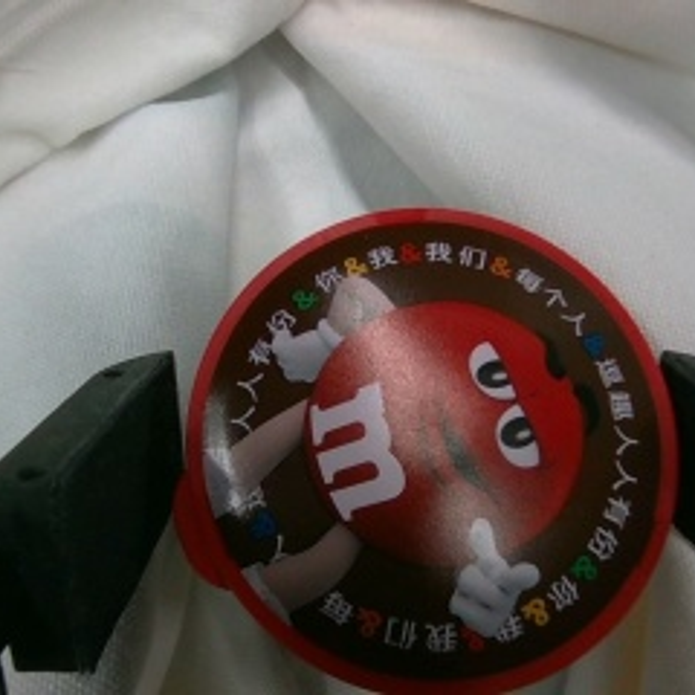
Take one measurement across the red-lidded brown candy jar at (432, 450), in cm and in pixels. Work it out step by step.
Real size ~ 5.6 cm
Opposite edges: (186, 450), (676, 450)
Apparent size = 676 - 186 = 490 px
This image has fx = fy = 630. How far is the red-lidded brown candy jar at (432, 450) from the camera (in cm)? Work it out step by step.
Distance from the camera = focal length * real size / apparent size = 630 * 5.6 / 490 = 7.2 cm
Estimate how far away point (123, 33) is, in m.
0.146
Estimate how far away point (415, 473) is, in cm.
7.7
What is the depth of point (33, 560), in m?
0.062
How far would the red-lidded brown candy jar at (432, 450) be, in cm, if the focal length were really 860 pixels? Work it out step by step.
Distance from the camera = focal length * real size / apparent size = 860 * 5.6 / 490 = 9.8 cm
